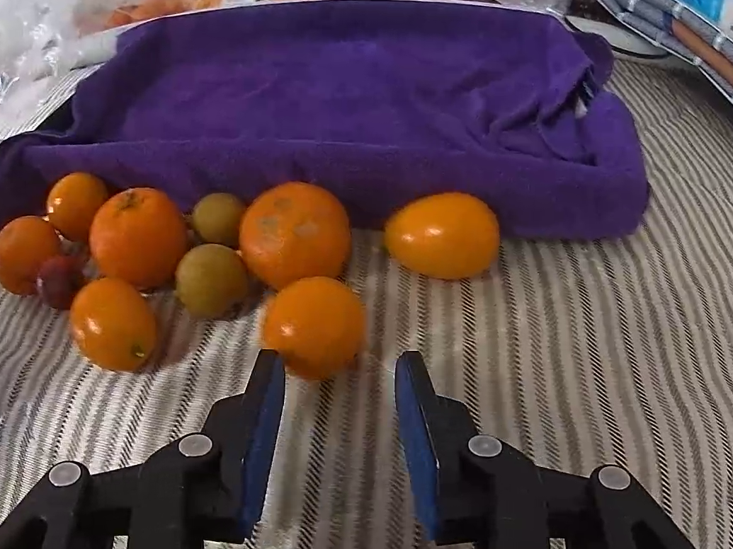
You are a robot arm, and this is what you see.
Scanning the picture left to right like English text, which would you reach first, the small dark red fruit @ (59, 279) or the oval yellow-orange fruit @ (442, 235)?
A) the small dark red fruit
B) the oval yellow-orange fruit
A)
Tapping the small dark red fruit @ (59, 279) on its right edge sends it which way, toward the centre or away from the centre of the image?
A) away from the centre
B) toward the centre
A)
